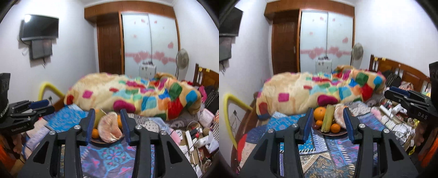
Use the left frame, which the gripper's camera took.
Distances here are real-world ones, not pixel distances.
The point at [131, 42] and the point at [87, 137] are 217 cm apart.
From the point at [53, 73] to the wardrobe at [149, 41] it is 216 cm.
From where the picture was taken, the wardrobe at [149, 41] is about 158 cm away.
